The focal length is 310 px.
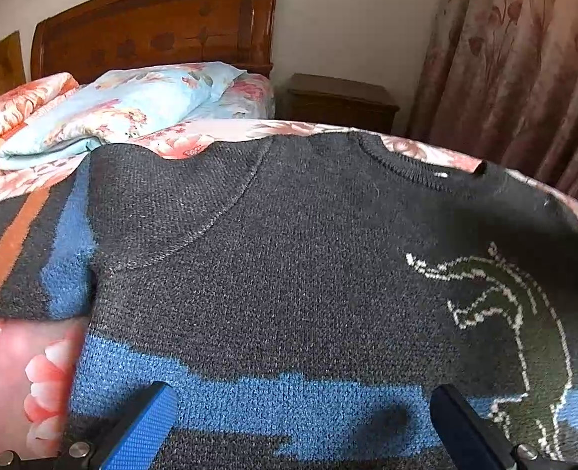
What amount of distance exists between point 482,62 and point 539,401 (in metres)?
1.141

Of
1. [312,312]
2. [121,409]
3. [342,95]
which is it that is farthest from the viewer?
[342,95]

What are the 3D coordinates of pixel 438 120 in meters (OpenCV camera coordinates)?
(0.614, -0.511, 1.141)

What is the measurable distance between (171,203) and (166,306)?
0.076 m

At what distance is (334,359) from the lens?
0.120 meters

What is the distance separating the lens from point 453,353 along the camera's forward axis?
4.90 inches

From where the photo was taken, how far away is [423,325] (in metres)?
0.135

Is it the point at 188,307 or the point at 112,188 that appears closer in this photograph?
the point at 188,307

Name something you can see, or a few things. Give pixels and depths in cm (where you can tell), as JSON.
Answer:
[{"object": "dark nightstand", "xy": [339, 99], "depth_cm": 126.1}, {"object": "pink curtain", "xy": [535, 59]}, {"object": "wooden headboard", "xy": [159, 20]}, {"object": "light blue floral quilt", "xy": [119, 110], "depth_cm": 61.8}, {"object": "dark grey knit sweater", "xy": [310, 265], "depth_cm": 15.8}]

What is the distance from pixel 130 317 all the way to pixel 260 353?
6.1 cm

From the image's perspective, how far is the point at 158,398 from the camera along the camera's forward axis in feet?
0.290

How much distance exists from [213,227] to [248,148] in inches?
3.86

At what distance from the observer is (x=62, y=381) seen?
108mm

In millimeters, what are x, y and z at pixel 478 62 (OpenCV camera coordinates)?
(650, -663, 831)

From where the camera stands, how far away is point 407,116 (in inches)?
60.22

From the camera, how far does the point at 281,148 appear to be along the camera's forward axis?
246 millimetres

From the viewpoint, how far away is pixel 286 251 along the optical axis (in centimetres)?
16.4

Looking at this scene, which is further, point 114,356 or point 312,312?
point 312,312
